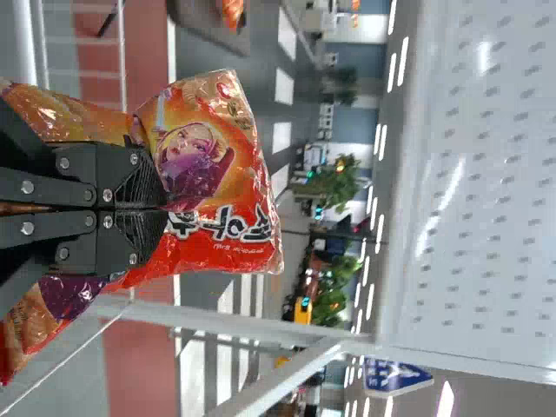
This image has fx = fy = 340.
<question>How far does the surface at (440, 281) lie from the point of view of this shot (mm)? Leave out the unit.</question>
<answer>287</answer>
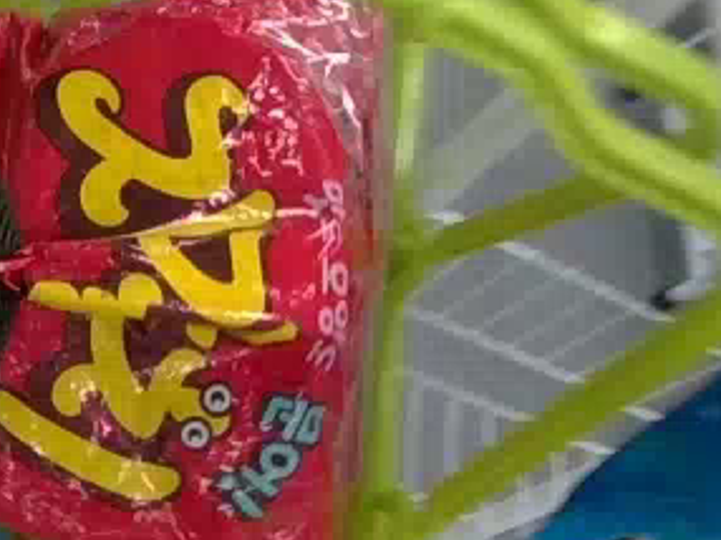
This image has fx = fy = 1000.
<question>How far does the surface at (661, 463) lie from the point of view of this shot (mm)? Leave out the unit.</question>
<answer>401</answer>
